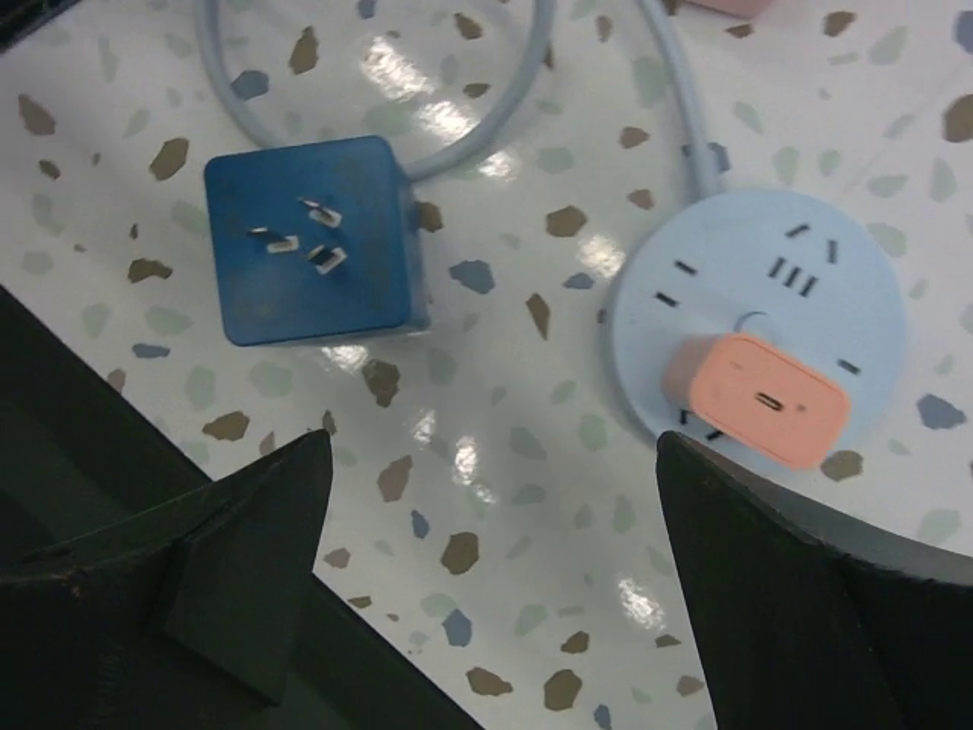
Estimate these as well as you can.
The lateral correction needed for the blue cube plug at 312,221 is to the left.
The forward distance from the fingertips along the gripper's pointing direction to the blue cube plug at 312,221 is 72mm.
